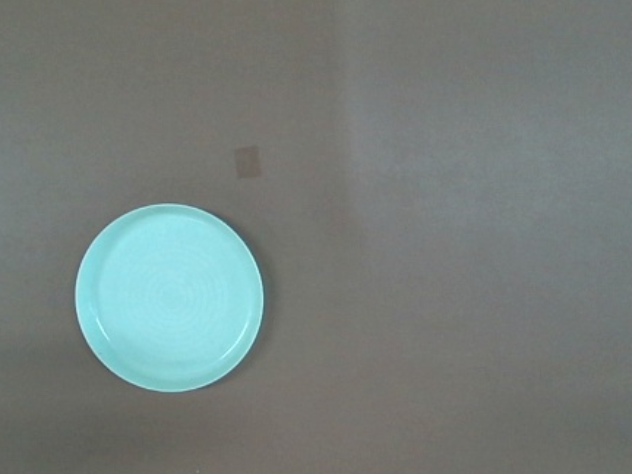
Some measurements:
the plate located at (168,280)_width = 0.185 m.
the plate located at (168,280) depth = 0.566 m.
